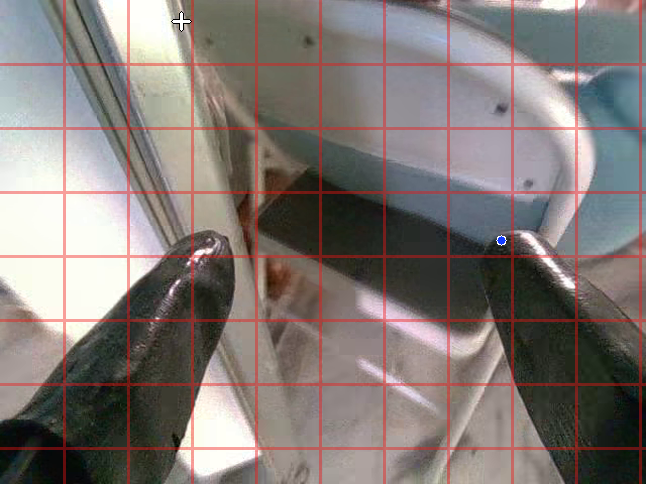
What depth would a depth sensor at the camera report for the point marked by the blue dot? 94 millimetres
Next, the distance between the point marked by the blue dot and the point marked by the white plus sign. 159 millimetres
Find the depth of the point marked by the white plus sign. 171 millimetres
